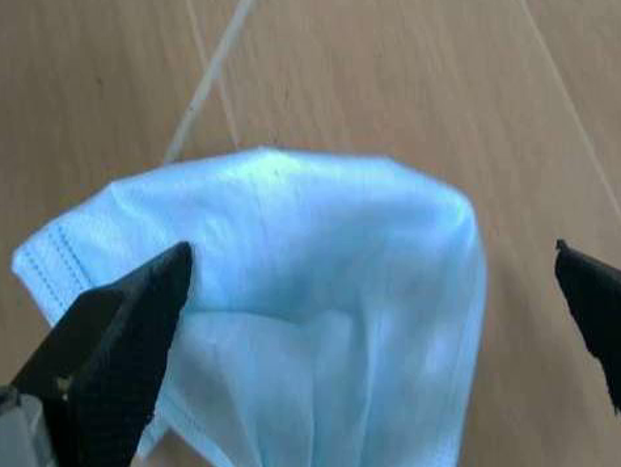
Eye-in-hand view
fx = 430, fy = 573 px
[request] Report the point-to-point distance between the pale blue folded mask at x=305, y=312 and pixel x=227, y=332. Report lengths in millimetres. Return JSON.
[reply] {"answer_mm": 26}
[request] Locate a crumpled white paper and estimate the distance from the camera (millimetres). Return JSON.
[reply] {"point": null, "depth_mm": null}
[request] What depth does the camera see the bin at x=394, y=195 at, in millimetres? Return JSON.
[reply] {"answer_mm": null}
[request] Find the depth of pixel x=282, y=125. Report lengths in millimetres. Return JSON.
[reply] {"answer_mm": 184}
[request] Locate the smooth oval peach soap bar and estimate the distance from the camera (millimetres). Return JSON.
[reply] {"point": null, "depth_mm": null}
